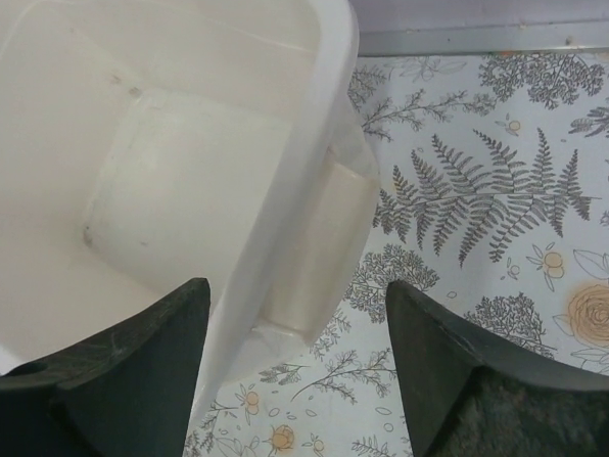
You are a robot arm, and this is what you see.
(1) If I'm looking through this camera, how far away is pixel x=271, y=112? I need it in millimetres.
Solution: about 382 mm
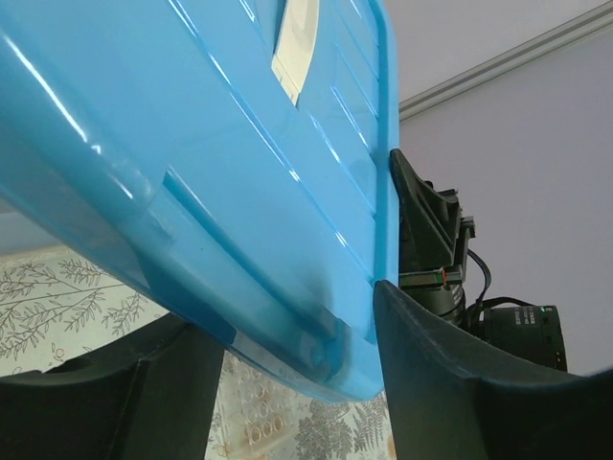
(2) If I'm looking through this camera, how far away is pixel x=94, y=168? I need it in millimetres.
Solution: about 82 mm
